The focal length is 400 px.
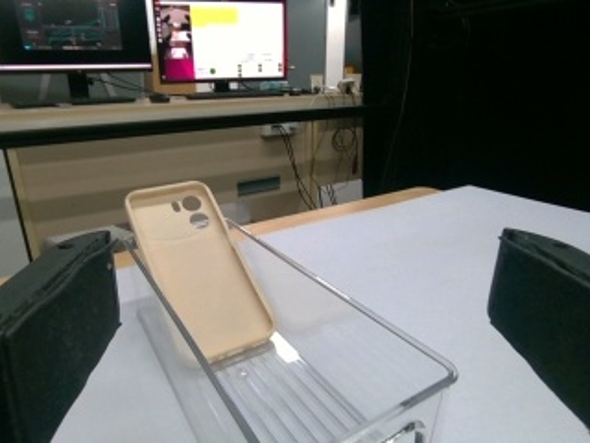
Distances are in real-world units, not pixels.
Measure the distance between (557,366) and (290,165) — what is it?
176.2 cm

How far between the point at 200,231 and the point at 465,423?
24.5 centimetres

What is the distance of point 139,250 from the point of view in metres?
0.318

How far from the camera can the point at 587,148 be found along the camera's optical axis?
1283 millimetres

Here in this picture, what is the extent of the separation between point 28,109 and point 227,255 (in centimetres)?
126.5

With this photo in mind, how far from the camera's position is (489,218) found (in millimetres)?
608

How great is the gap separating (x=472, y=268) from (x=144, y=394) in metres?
0.356

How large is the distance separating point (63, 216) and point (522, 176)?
161.9 centimetres

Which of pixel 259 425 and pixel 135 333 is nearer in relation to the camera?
pixel 259 425

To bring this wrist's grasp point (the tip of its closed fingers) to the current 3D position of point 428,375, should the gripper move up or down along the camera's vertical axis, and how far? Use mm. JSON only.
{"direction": "down", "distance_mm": 66}

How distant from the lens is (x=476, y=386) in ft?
0.921

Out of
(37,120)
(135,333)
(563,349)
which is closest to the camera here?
(563,349)

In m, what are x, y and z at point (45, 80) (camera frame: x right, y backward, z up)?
(-1.159, -1.747, 0.656)

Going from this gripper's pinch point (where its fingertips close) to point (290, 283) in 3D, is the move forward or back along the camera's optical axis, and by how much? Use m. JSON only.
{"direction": "forward", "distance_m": 0.179}

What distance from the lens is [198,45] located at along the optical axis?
69.61 inches

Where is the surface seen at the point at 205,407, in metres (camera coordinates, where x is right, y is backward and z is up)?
(-0.046, -0.201, -0.095)

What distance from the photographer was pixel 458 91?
161.8 cm

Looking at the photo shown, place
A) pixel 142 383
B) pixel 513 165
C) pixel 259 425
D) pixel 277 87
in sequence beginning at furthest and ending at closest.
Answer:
pixel 277 87
pixel 513 165
pixel 142 383
pixel 259 425

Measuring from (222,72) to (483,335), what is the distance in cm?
178.7

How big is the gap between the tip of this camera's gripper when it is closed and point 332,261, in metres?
0.357

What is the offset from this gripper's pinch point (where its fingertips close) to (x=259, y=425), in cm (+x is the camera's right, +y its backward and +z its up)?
(-2.2, -13.2, -11.9)

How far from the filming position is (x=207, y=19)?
1.746 meters

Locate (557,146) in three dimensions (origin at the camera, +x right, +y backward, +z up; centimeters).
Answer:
(83.6, -135.1, 23.9)

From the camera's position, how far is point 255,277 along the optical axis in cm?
33.8

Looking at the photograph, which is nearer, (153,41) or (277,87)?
(153,41)

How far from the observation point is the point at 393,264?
1.506ft

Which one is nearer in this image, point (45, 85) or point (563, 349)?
point (563, 349)
